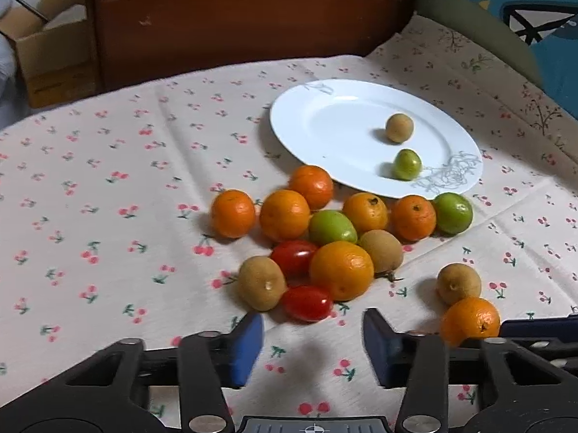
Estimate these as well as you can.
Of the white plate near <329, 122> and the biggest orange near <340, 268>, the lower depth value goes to the biggest orange.
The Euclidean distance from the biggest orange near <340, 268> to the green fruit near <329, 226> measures 0.035 metres.
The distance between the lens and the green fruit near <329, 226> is 0.219 metres.
